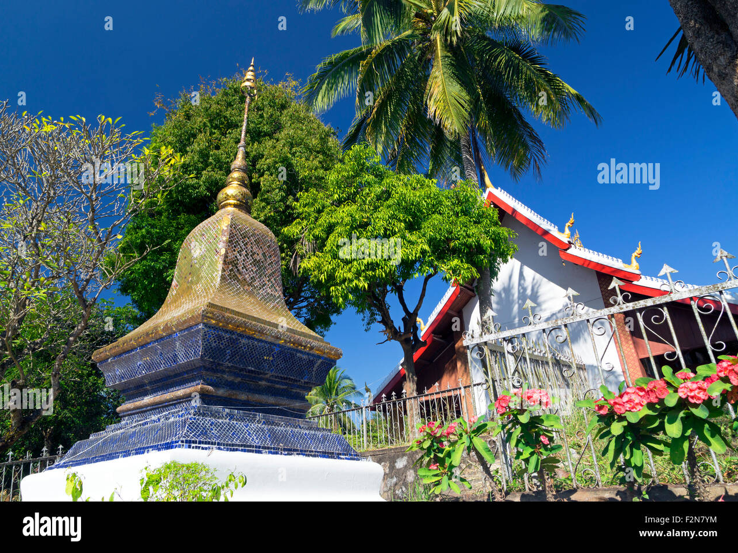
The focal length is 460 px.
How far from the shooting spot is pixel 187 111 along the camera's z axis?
37.5 ft

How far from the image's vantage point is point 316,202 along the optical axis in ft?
31.3

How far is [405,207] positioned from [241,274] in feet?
22.3

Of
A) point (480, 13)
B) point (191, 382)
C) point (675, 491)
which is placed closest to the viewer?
point (191, 382)

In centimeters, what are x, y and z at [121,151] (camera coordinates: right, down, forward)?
(-382, -193, 707)

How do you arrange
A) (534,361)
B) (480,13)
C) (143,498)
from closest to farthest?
(143,498), (534,361), (480,13)

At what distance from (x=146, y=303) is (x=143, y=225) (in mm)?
1702

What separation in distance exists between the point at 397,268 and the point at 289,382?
707 cm

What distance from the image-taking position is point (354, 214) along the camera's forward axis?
897cm

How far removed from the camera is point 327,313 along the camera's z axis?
1121 centimetres

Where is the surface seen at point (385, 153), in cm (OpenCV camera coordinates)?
(45, -330, 1229)

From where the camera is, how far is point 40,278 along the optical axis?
687 cm

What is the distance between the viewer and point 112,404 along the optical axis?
42.6ft

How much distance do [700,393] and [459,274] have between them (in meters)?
6.81

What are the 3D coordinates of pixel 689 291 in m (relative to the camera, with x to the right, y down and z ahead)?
(2.19, 0.10, 3.13)

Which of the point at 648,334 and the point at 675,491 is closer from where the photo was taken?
the point at 675,491

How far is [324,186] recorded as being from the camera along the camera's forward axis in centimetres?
1039

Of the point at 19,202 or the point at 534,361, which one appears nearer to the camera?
the point at 19,202

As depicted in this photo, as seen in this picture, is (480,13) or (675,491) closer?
(675,491)

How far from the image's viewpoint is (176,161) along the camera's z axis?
8.26 m

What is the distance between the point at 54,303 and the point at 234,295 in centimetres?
691

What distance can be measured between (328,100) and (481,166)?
4.47m

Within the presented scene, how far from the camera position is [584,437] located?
5.52 metres
